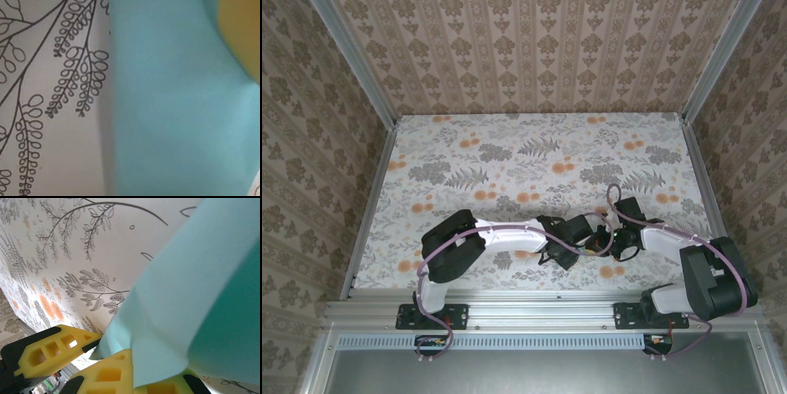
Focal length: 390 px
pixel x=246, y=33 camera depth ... 61 millimeters.
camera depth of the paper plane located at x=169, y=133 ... 84 millimeters.
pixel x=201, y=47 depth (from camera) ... 80 millimeters.
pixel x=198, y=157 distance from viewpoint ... 85 millimeters.
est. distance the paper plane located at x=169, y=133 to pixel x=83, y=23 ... 30 millimeters.
